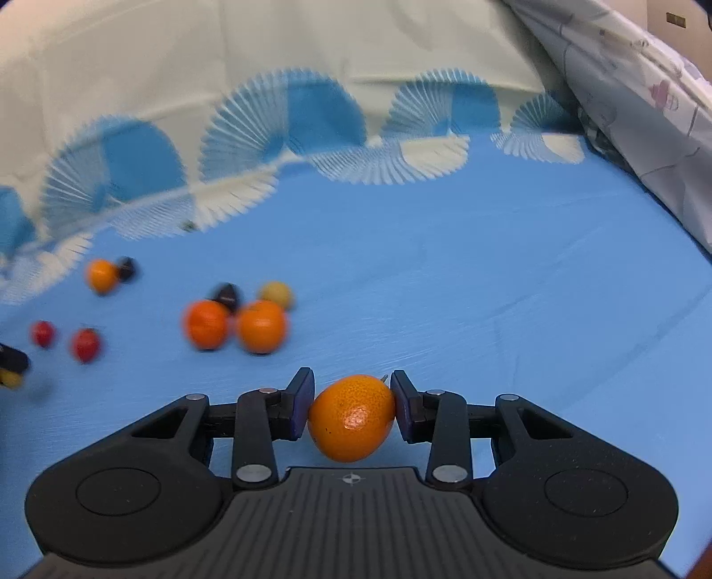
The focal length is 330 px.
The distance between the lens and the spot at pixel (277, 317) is 0.234 m.
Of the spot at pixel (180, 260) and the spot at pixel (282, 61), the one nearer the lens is the spot at pixel (180, 260).
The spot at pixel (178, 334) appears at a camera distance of 0.257 m.
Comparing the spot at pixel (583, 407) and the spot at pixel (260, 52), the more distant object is the spot at pixel (260, 52).
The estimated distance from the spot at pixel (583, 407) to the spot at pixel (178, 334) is 0.318 m.
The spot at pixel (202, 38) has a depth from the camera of 0.349 m.
